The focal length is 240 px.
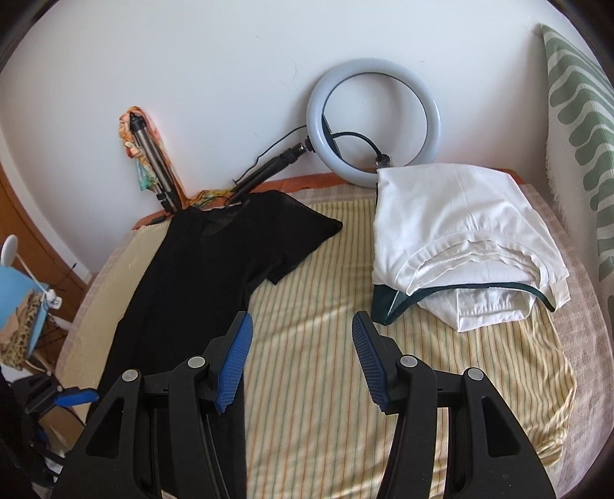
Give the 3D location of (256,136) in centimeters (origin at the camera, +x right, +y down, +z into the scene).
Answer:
(-9.4, -24.1, 43.6)

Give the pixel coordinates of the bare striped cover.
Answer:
(326, 369)

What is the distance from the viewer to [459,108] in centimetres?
30.4

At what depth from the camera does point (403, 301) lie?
204mm

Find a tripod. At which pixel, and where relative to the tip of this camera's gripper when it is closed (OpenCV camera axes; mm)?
(154, 161), offset (-363, -260, 332)

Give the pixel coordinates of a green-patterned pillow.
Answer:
(580, 127)

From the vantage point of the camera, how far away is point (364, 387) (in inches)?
7.23

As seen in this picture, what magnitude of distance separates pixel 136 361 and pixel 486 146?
2.416 ft

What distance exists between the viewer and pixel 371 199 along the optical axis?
37.7cm

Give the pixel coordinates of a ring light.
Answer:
[374,119]

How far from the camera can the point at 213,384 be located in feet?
0.22

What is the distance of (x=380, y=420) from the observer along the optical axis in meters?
0.16

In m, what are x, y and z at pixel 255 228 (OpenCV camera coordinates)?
(-0.080, -0.043, 0.388)

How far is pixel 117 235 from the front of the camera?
0.75 m

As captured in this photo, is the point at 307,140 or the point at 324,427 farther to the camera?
the point at 307,140

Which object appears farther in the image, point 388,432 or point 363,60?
point 363,60

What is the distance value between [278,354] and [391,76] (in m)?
0.43

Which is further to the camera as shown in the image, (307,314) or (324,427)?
(307,314)

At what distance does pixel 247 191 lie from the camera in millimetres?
488

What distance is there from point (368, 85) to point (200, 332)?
46.5 centimetres

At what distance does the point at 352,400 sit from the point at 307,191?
365 millimetres
